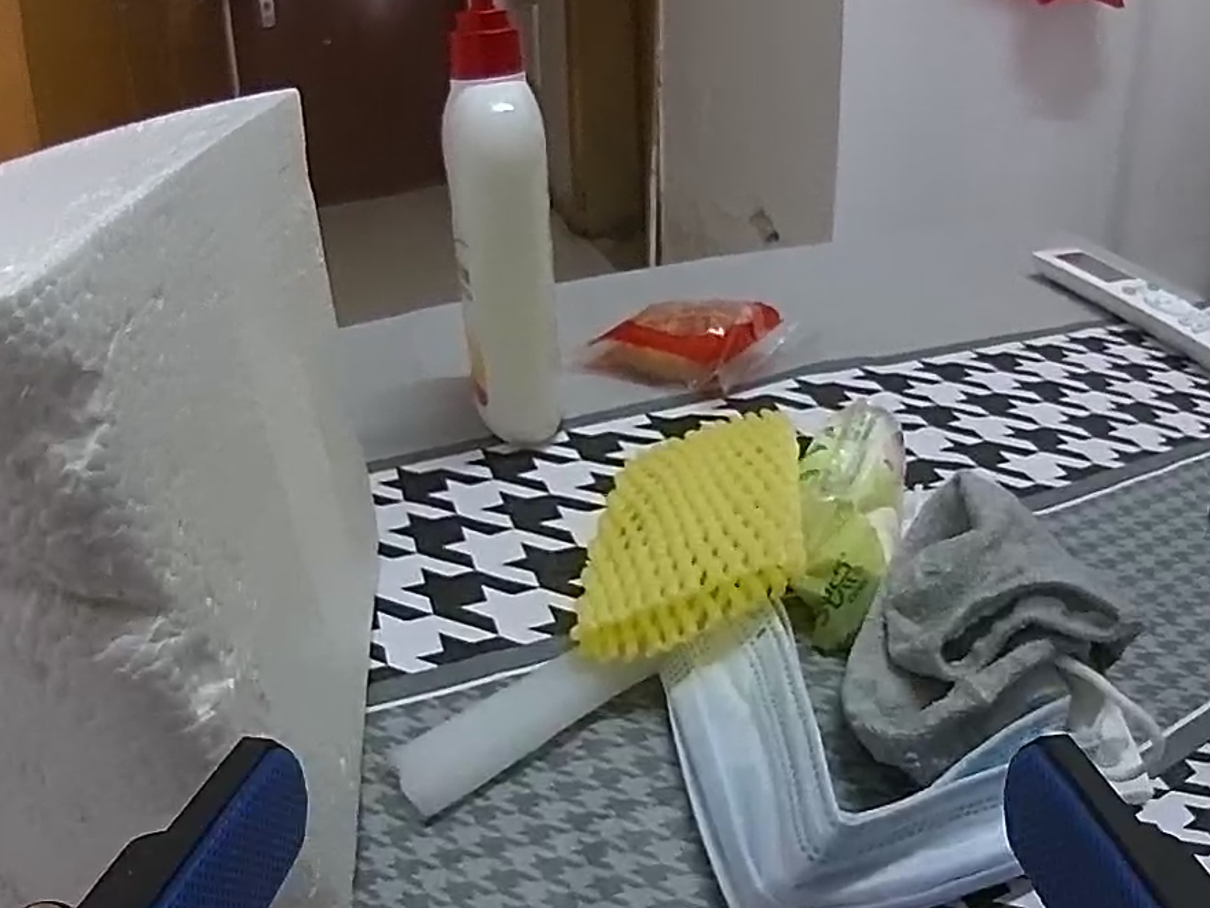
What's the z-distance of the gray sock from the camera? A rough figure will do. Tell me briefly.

That's 0.21 m.

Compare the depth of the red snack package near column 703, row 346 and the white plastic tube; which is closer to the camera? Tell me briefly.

That's the white plastic tube.

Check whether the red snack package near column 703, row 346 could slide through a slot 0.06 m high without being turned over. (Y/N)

Y

